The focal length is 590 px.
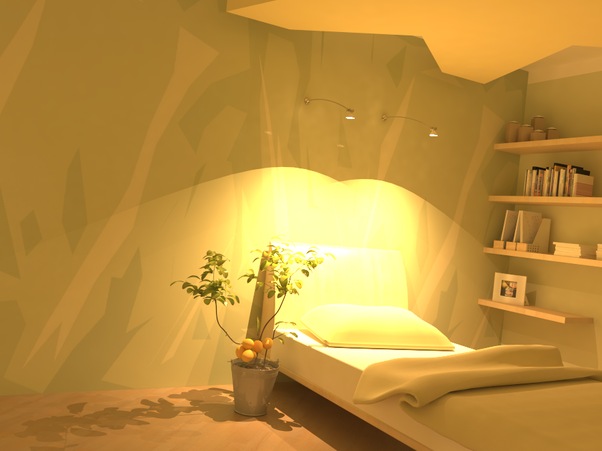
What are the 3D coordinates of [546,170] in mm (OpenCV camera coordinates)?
(1743, -395, 4261)

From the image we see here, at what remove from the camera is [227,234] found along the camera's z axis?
3535 mm

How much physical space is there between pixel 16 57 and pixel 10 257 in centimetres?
100

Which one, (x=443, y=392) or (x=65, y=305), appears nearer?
(x=443, y=392)

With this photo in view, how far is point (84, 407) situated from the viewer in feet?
9.58

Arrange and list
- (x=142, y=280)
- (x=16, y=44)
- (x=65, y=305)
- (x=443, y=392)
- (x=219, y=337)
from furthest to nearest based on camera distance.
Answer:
(x=219, y=337)
(x=142, y=280)
(x=65, y=305)
(x=16, y=44)
(x=443, y=392)

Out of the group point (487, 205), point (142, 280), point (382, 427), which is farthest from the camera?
point (487, 205)

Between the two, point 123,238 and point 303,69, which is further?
point 303,69

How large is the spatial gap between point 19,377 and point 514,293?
11.1ft

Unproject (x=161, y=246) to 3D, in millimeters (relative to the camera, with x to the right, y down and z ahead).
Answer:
(-789, 117, 3336)

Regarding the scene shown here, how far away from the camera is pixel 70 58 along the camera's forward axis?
3036 mm

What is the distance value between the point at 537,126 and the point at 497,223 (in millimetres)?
786

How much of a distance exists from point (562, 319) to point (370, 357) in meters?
1.70

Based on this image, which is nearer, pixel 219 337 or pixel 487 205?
pixel 219 337

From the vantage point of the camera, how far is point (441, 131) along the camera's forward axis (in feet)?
14.2

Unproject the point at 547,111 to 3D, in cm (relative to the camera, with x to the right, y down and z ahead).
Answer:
(188, -87, 457)

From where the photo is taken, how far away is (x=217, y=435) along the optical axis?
9.01ft

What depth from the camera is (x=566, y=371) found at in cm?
273

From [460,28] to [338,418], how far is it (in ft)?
7.21

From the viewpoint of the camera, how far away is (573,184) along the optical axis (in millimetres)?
4046

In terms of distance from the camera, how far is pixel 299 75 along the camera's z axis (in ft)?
12.2

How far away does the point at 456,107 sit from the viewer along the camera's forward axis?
439cm

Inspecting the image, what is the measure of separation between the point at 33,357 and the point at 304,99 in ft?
7.07
